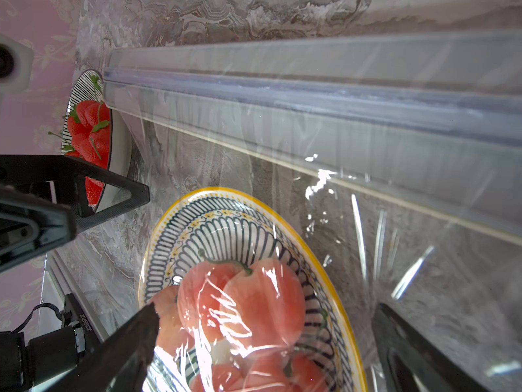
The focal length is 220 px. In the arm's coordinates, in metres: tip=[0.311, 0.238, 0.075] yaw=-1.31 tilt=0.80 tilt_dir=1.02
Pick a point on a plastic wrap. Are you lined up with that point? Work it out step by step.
Plastic wrap: pixel (356, 199)
Spot straight below the gripper: (319, 280)
Offset right in the picture: about 0.026 m
Offset up in the picture: about 0.050 m
Picture right, in the arm's axes = (cos(yaw), sin(yaw)) = (cos(-1.31), sin(-1.31)) = (0.258, -0.966)
Picture up, in the arm's axes = (-sin(yaw), cos(yaw)) = (0.966, 0.258)
Move = offset right * picture right + offset up * picture up = 0.026 * (0.258, -0.966) + 0.050 * (0.966, 0.258) = (0.055, -0.012) m
Goal = tip + move = (0.311, 0.238) + (0.055, -0.012) = (0.366, 0.226) m
Length of the move = sqrt(0.055^2 + (-0.012)^2) = 0.056 m
Lined up (within 0.02 m)? 0.056 >= 0.02, so no
